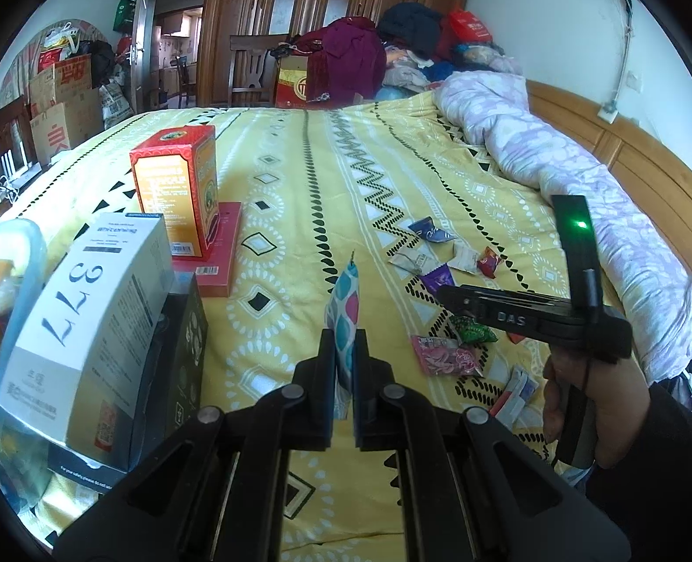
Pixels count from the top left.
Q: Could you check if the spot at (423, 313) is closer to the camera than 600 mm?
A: yes
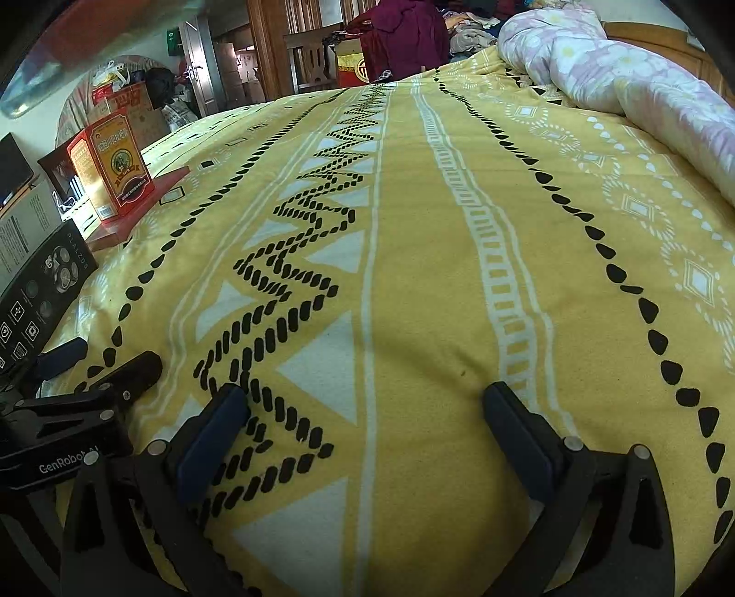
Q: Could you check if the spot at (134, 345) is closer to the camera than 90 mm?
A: no
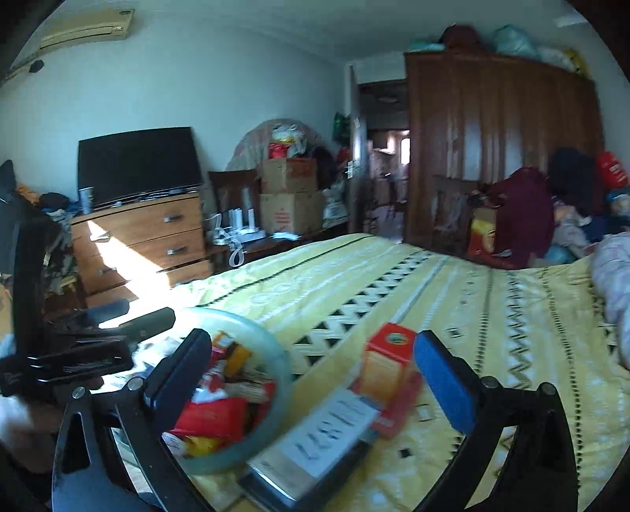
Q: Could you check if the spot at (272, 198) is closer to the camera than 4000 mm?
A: yes
